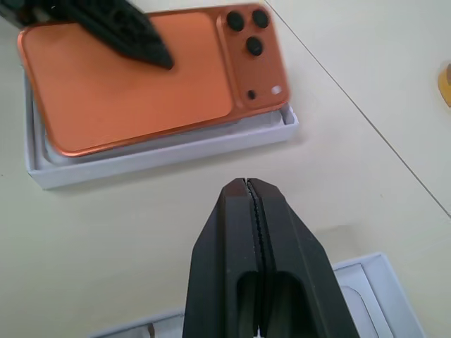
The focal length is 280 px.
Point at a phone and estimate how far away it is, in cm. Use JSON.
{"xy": [212, 36], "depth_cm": 19.8}
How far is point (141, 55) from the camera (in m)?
0.17
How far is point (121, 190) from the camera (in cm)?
18.3
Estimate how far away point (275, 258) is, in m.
0.06
